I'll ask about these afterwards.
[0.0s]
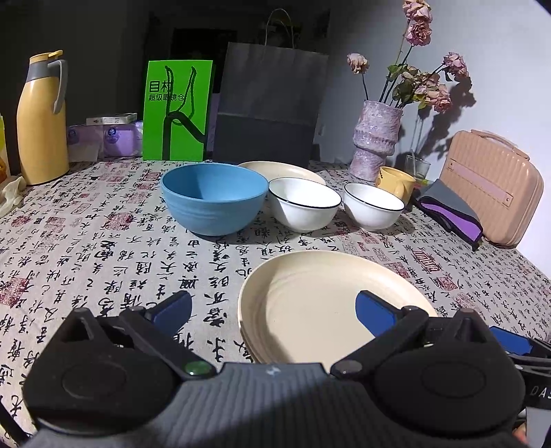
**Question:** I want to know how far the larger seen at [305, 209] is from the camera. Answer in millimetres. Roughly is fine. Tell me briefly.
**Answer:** Its depth is about 345 mm.

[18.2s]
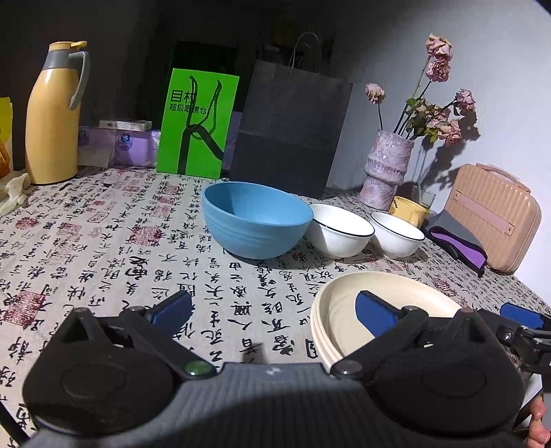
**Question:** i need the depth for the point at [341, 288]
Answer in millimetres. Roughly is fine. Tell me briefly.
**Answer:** That's 277 mm.

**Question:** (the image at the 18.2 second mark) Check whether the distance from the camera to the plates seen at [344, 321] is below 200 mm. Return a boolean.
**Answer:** false

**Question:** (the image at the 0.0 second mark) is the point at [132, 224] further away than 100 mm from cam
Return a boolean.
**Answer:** true

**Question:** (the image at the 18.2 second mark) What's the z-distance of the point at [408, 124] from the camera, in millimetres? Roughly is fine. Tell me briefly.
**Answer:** 663 mm or so.

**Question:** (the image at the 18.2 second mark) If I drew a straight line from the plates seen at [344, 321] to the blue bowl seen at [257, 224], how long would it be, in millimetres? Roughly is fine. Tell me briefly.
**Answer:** Around 138 mm, point to point.

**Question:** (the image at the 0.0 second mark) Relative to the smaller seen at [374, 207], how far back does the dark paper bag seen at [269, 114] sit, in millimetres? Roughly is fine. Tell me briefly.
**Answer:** 215 mm more distance.

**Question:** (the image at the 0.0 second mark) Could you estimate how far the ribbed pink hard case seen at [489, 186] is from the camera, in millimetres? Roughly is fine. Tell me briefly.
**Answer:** Estimated at 487 mm.

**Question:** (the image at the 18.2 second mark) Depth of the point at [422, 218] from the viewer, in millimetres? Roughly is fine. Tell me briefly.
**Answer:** It's 578 mm away.

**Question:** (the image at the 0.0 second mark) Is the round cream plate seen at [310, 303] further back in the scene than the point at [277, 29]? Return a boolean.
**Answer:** false

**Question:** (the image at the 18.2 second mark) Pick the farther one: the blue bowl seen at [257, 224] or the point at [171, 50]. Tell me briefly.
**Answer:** The point at [171, 50], by depth.

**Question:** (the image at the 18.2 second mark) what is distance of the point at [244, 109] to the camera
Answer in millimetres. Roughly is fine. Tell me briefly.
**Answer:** I'd estimate 597 mm.

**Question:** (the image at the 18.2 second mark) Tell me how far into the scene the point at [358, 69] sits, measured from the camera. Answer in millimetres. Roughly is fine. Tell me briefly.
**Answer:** 1565 mm or so.

